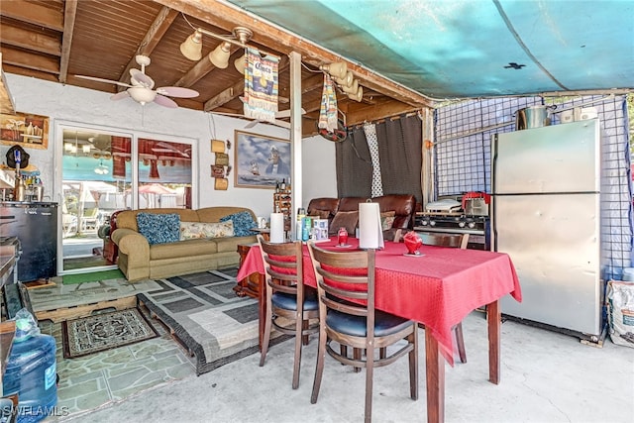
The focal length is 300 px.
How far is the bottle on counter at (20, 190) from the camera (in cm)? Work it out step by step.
Edges: (20, 176), (19, 201)
Actual size ≈ 30.1 cm
Size in pixels = sqrt((20 - 19)^2 + (201 - 176)^2) = 25 px
Distance from the camera = focal length * actual size / size in pixels = 300 * 30.1 / 25 = 361.2 cm
